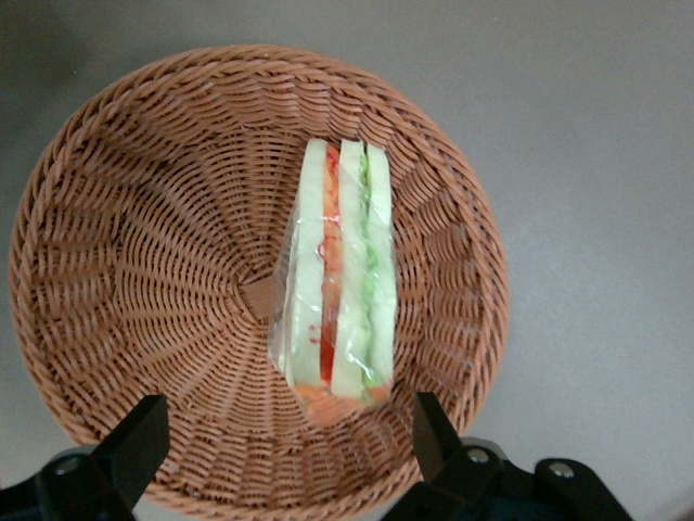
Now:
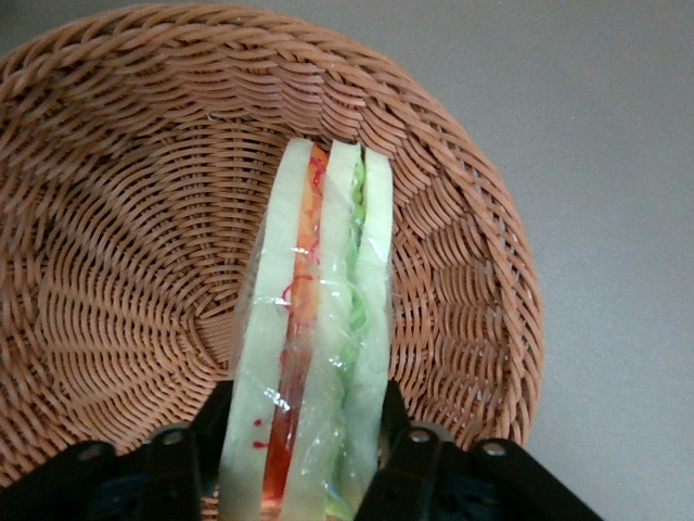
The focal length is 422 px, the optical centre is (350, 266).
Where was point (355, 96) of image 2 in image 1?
[353, 104]
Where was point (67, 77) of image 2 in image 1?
[143, 104]
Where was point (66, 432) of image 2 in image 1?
[140, 383]
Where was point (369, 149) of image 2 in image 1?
[368, 144]
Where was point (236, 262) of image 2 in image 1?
[269, 237]
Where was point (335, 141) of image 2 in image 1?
[343, 140]
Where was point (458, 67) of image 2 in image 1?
[434, 76]
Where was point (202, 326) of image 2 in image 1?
[244, 290]
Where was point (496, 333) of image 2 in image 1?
[471, 279]
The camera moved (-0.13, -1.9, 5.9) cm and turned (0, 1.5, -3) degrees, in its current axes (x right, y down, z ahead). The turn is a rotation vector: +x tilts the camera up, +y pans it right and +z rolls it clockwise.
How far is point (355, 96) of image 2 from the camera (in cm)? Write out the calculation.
In image 1: (353, 104)
Lens distortion: small
With the camera's turn undone = (353, 104) rotated by (0, -1.5, 3) degrees = (350, 104)
Disparity in y = 104 - 96 = 8 px, too small to triangulate
Depth ≈ 17.2 cm
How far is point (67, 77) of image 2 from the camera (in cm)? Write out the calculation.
In image 1: (143, 104)
Lens distortion: small
With the camera's turn undone = (143, 104) rotated by (0, -1.5, 3) degrees = (138, 91)
Disparity in x = 138 - 67 = 71 px
Pixels from centre = 138 - 350 = -212 px
Depth = (focal length * move right - pixels from centre * move ahead) / disparity = (422 * (-0.13) - (-212) * 5.9) / 71 = (-54.86 - (-1250.8)) / 71 = 1195.94 / 71 = 16.8 cm
